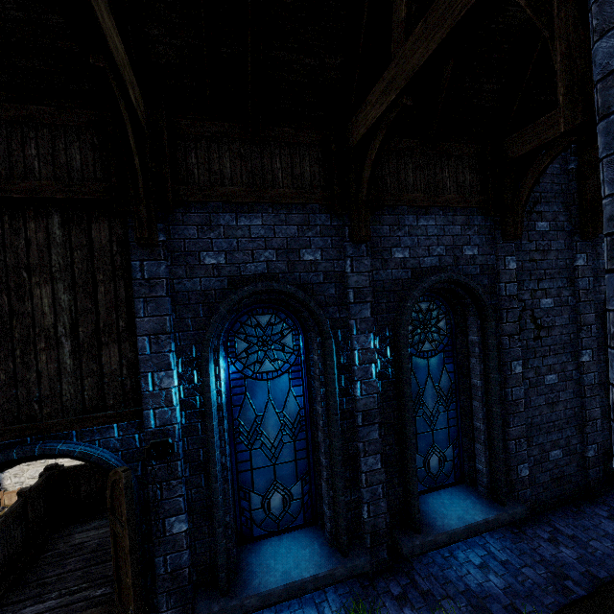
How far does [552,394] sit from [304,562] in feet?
18.0

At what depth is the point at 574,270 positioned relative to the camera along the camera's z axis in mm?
6219

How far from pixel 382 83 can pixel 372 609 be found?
6.97m

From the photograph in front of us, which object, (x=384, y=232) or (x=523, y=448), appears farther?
(x=523, y=448)

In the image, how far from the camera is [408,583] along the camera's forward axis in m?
4.71

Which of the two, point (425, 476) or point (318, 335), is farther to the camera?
point (425, 476)

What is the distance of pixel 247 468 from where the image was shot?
189 inches

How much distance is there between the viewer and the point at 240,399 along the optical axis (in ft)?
15.7

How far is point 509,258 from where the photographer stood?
5.68 m

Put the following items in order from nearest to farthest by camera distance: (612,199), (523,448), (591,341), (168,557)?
(612,199), (168,557), (523,448), (591,341)

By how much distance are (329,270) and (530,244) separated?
415 cm

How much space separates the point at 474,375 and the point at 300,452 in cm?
339

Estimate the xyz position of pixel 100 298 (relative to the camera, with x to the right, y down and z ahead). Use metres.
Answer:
(-2.68, -0.11, 3.98)

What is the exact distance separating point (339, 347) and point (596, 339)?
5743mm

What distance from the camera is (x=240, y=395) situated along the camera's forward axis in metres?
4.79

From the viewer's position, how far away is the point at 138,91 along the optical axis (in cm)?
351

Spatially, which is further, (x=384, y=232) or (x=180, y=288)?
(x=384, y=232)

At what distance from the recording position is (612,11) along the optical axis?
59.0 inches

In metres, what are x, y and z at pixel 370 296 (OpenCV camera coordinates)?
(1.02, -0.16, 4.89)

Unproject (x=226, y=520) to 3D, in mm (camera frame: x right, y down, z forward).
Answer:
(-1116, 2974, 4277)

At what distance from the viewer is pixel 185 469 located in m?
4.19

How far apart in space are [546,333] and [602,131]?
562 cm

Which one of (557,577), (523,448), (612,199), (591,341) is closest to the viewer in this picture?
(612,199)
